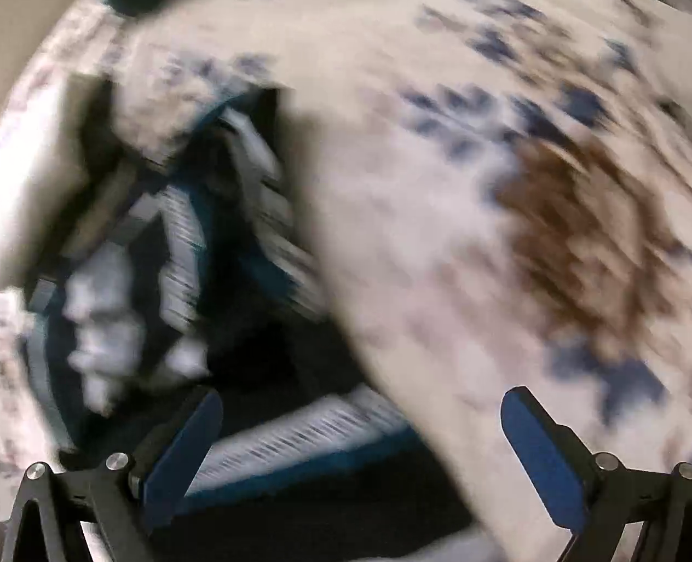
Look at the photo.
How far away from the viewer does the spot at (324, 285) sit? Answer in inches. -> 8.5
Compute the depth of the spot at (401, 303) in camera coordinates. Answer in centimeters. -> 19.9
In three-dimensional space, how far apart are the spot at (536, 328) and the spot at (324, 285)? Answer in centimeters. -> 13.5
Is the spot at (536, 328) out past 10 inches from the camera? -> no
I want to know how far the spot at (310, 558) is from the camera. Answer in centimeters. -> 17.9
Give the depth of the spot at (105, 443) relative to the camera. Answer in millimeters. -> 261
